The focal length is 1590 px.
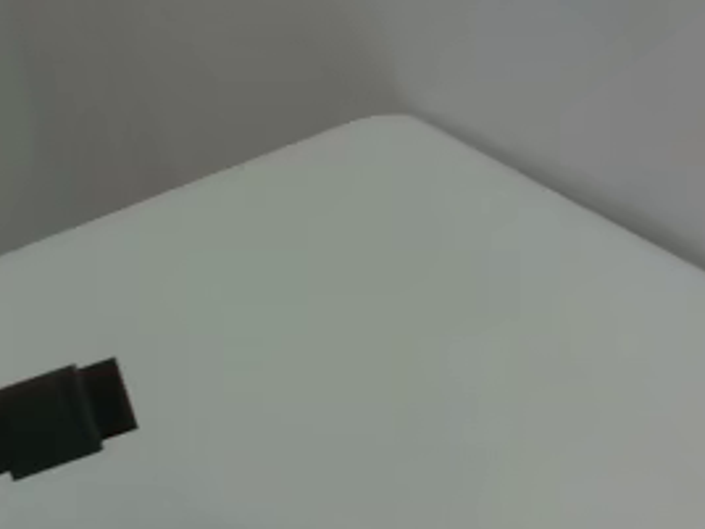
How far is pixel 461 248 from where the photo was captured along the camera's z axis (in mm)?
671

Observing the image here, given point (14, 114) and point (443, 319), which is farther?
point (14, 114)

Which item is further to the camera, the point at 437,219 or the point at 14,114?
the point at 14,114

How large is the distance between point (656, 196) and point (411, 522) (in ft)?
0.613

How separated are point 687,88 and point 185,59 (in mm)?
369

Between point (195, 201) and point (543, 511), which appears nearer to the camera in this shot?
point (543, 511)

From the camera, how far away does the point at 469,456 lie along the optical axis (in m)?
0.545

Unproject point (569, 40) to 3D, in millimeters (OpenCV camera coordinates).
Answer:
(86, -89, 643)

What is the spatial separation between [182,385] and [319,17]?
248 millimetres

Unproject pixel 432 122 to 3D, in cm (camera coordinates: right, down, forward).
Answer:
(3.8, -6.8, 76.2)

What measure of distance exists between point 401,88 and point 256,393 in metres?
0.217

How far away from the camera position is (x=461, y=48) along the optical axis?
707 mm

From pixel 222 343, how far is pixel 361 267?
0.235 feet

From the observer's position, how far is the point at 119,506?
1.838 ft

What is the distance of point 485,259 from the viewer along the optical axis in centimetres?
66.0

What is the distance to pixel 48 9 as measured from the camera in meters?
0.929

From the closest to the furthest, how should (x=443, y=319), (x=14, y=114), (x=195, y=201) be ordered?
(x=443, y=319) < (x=195, y=201) < (x=14, y=114)

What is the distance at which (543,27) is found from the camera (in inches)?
25.67

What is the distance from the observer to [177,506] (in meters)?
0.554

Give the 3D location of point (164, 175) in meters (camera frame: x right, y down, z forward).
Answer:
(-0.113, -0.054, 0.950)

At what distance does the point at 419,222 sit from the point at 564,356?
0.436 ft

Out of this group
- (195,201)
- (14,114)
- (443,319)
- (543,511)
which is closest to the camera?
(543,511)

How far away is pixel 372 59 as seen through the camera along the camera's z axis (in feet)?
2.529
